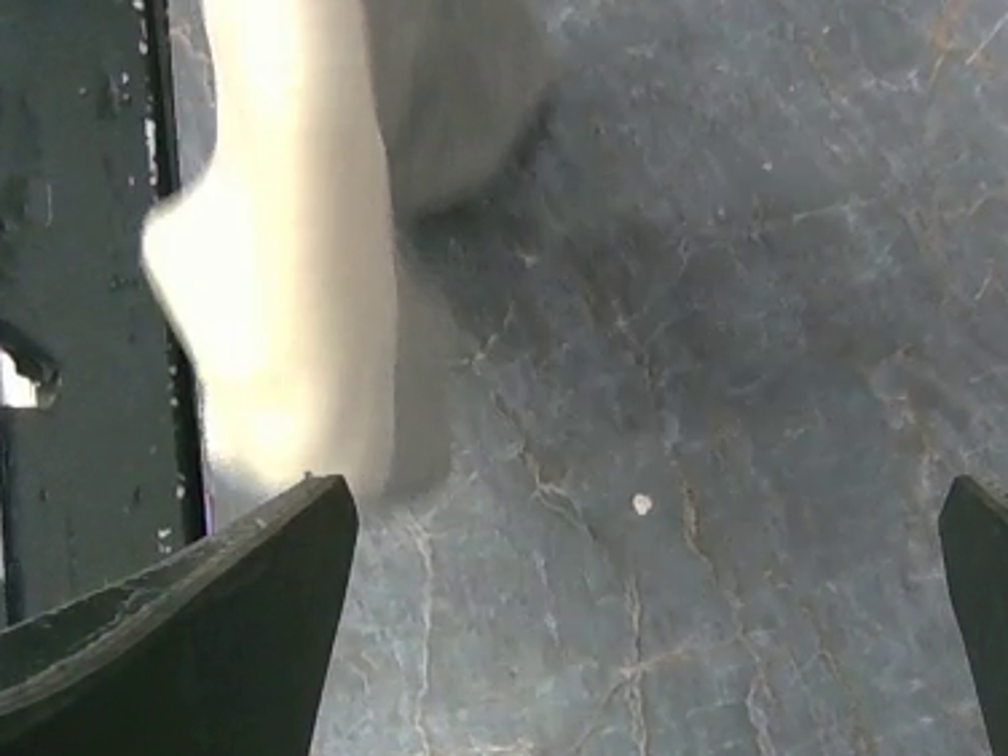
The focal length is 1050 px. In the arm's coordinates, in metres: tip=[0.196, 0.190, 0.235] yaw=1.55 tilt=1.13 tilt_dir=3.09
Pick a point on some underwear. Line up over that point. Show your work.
Underwear: at (280, 205)
Spot straight below the gripper: (609, 591)
Gap right in the image: about -0.055 m
Gap up in the image: about 0.045 m
Image right, in the arm's axes = (cos(yaw), sin(yaw)) = (cos(1.55), sin(1.55)) = (0.021, 1.000)
Image up, in the arm's axes = (-sin(yaw), cos(yaw)) = (-1.000, 0.021)
Move = gap right * image right + gap up * image up = -0.055 * (0.021, 1.000) + 0.045 * (-1.000, 0.021) = (-0.046, -0.054) m
Goal = tip + move = (0.196, 0.190) + (-0.046, -0.054) = (0.150, 0.136) m
Distance to move = sqrt((-0.046)^2 + (-0.054)^2) = 0.071 m
Lined up to begin with (within 0.02 m)? 0.071 >= 0.02, so no
